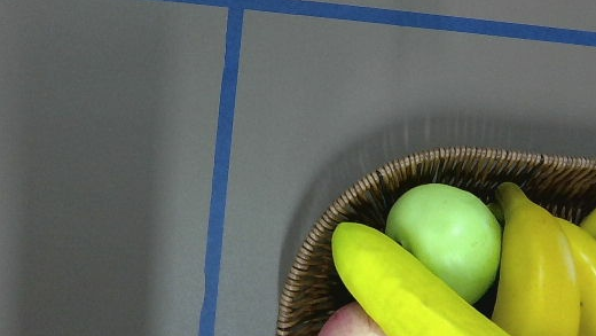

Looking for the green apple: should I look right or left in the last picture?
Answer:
right
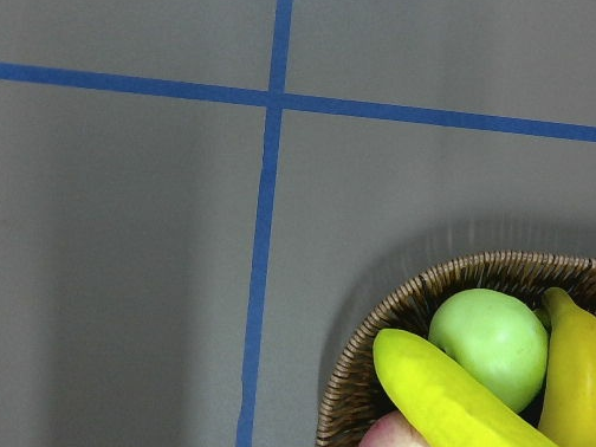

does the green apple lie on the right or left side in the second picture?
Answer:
right
